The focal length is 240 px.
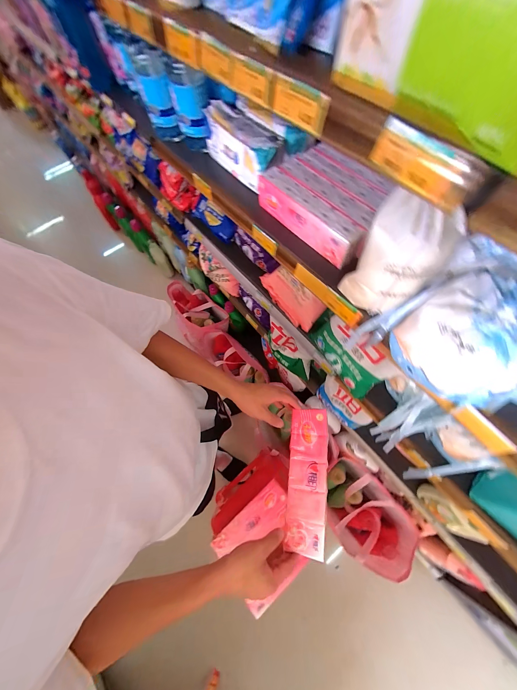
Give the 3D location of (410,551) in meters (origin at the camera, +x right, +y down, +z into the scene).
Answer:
(0.583, 0.790, 0.926)

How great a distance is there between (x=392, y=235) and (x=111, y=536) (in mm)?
507

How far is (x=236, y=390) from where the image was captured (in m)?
0.478

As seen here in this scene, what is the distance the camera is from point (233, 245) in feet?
3.057

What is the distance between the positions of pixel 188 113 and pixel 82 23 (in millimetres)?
413

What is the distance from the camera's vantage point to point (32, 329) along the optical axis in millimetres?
208

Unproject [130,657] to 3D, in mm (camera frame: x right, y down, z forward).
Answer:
(-554, 1347, 1044)

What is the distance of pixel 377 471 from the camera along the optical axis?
1.018 meters

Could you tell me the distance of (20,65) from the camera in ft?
5.075

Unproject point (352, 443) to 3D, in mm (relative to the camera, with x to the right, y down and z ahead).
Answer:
(392, 408, 1006)

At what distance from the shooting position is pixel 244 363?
1.250m

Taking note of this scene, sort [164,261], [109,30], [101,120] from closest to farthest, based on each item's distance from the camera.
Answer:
[109,30] < [101,120] < [164,261]

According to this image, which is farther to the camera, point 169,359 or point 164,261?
point 164,261

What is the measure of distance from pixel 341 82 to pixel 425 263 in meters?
0.238

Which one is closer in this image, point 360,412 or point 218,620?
point 360,412

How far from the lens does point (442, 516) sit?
2.415ft

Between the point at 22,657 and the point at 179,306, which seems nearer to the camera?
the point at 22,657

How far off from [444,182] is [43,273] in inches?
15.67

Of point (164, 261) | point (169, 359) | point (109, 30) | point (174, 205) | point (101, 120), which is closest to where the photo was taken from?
point (169, 359)

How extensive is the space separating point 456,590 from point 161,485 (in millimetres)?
1389

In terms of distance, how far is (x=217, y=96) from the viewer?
591 mm

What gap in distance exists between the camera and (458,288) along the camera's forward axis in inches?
13.13

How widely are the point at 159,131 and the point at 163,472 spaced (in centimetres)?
87.2
